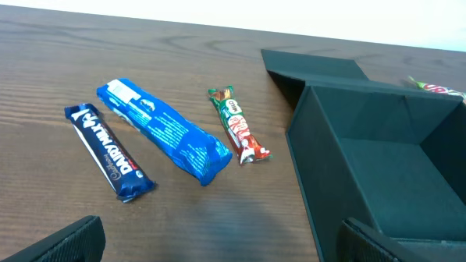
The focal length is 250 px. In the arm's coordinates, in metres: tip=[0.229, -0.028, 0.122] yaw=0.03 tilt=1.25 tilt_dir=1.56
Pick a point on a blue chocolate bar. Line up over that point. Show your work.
Blue chocolate bar: at (199, 154)
Where the gripper would land: below the picture
Error right in the picture ≈ -0.005 m
Error up in the picture ≈ 0.127 m
Picture right, in the arm's axes = (cos(yaw), sin(yaw)) = (cos(0.03), sin(0.03)) = (1.000, 0.030)
Picture up, in the arm's axes = (-sin(yaw), cos(yaw)) = (-0.030, 1.000)
Move = error right · picture right + error up · picture up = -0.005 · (1.000, 0.030) + 0.127 · (-0.030, 1.000) = (-0.009, 0.127) m
New position = tip + move = (0.229, -0.028) + (-0.009, 0.127) = (0.220, 0.099) m
Length of the move = √((-0.009)² + 0.127²) = 0.127 m
Already lined up (within 0.02 m)? 0.127 ≥ 0.02, so no
